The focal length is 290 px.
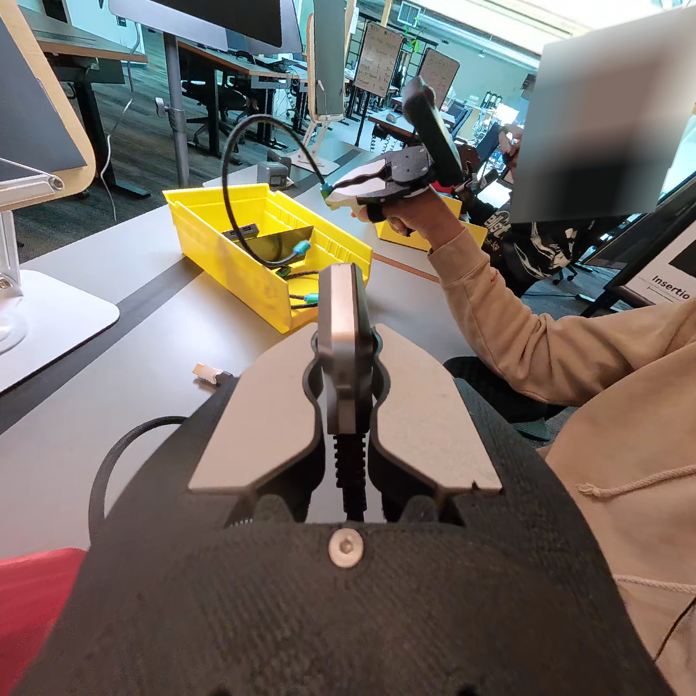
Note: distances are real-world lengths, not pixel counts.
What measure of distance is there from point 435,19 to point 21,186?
6921 millimetres

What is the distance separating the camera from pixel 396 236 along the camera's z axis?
78.4 cm

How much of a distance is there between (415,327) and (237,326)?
32.6 centimetres

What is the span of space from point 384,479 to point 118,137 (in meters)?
3.781

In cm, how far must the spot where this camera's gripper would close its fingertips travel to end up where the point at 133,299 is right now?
42.2

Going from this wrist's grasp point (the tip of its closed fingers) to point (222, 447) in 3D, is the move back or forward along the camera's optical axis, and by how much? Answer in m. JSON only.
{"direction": "back", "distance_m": 0.073}

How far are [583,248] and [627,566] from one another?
99.0 centimetres

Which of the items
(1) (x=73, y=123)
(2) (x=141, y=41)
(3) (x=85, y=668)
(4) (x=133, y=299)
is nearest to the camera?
(3) (x=85, y=668)

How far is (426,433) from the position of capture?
0.076m

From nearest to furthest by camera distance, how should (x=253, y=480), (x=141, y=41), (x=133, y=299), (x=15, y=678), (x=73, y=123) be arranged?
(x=253, y=480) < (x=15, y=678) < (x=73, y=123) < (x=133, y=299) < (x=141, y=41)

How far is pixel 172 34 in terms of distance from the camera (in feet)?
1.652

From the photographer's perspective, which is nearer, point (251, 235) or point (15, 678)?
point (15, 678)

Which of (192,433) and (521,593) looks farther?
(192,433)

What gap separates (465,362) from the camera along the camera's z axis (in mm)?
506

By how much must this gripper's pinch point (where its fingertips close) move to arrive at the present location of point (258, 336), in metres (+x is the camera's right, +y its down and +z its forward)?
(-0.134, -0.008, 0.296)

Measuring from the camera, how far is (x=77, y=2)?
137.03 inches

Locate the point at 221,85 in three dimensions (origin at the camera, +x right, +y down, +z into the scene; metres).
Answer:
(-1.385, -2.874, 3.191)

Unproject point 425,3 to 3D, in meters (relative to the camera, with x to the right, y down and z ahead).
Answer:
(1.182, -5.261, 4.459)

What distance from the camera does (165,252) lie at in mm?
521

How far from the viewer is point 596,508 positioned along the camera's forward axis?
0.319m

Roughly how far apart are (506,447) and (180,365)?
39.0 centimetres

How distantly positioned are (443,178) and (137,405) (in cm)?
46.1

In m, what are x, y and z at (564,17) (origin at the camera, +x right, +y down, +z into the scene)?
(3.070, -4.676, 4.133)

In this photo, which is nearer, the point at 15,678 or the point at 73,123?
the point at 15,678

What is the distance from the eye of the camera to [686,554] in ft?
0.816

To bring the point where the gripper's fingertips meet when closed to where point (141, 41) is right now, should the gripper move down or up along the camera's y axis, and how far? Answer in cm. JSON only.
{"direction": "up", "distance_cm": 456.9}

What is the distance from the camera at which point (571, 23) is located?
13.552 feet
